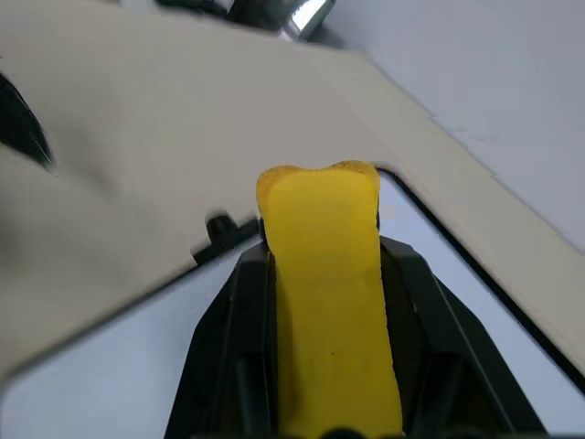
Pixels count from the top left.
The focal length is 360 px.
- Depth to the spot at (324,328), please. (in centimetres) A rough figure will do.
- Close to 8 cm.
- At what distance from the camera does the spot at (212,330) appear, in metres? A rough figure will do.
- Around 0.07 m.
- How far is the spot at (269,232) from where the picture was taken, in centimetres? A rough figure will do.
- Roughly 9 cm.
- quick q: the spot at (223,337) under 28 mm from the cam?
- No.
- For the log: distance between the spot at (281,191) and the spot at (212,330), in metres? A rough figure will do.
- Around 0.04 m, point to point.
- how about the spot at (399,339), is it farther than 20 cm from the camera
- No.
